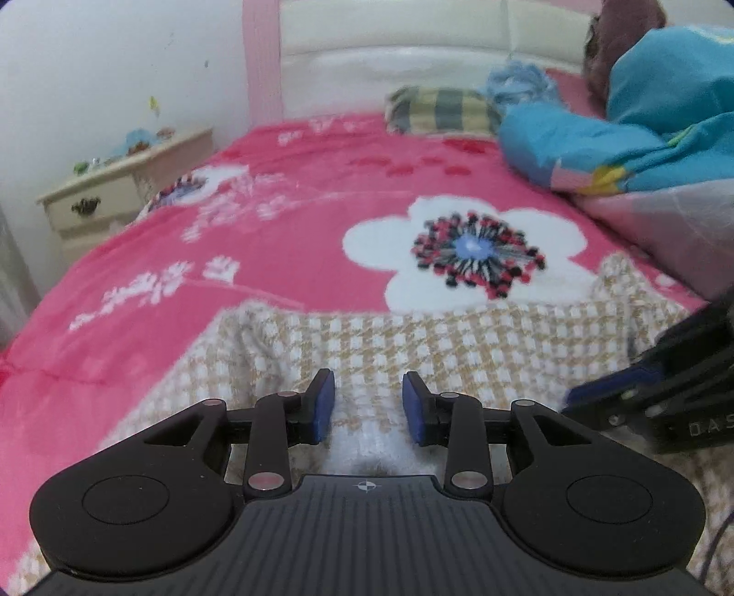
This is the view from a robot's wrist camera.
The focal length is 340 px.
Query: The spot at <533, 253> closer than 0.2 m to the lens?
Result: No.
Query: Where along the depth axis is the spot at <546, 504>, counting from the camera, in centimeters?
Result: 5 cm.
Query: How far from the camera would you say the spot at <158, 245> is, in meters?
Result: 0.33 m.
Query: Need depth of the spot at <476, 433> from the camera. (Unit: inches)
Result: 3 in.
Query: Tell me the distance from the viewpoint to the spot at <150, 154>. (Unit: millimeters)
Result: 649 mm.
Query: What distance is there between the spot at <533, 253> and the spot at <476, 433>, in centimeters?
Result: 24 cm.
